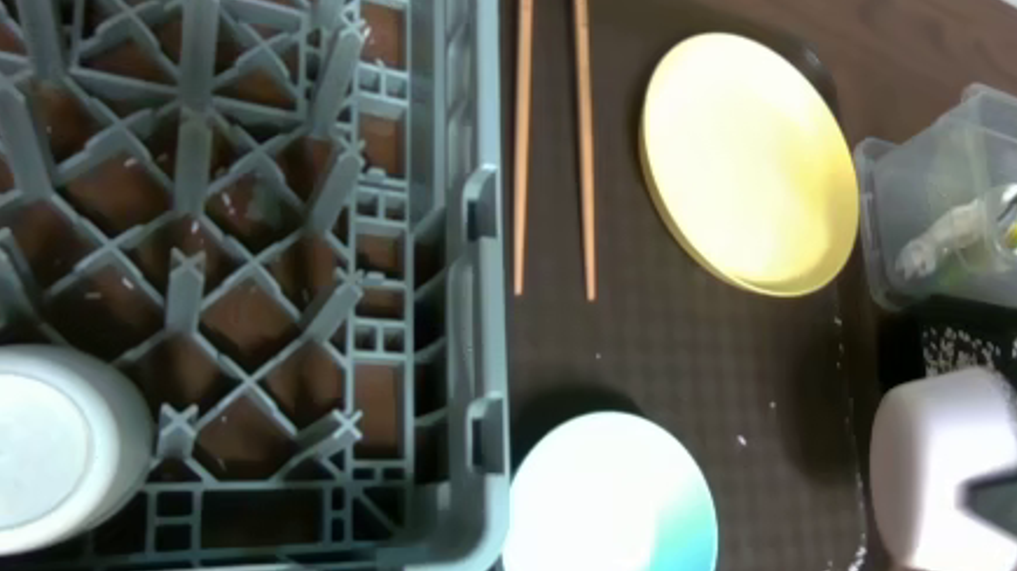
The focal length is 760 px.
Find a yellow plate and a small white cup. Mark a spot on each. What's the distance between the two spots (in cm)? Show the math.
Yellow plate: pixel (749, 174), depth ~ 52.0 cm
Small white cup: pixel (8, 436), depth ~ 21.0 cm
Gap in the image plane ~ 30.2 cm
Depth gap = 52.0 - 21.0 = 31.0 cm
Distance = sqrt(gap in the image plane**2 + depth gap**2) = sqrt(30.2**2 + 31.0**2) = 43.3 cm
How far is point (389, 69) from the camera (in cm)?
38.8
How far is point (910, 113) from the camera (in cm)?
64.2
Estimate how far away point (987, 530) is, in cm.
36.5
